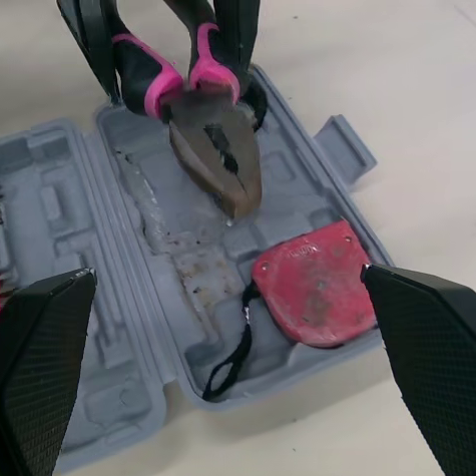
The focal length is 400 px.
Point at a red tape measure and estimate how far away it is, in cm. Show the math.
Pixel: (314, 285)
Edges: (295, 237), (347, 341)
Apparent size = sqrt((347 - 295)**2 + (341 - 237)**2) = 116 px
True size ~ 5.8 cm
Depth = focal length * true size / apparent size = 400 * 5.8 / 116 = 20.0 cm
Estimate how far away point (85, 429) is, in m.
0.18
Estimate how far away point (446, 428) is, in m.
0.07
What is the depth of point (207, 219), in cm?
23.3
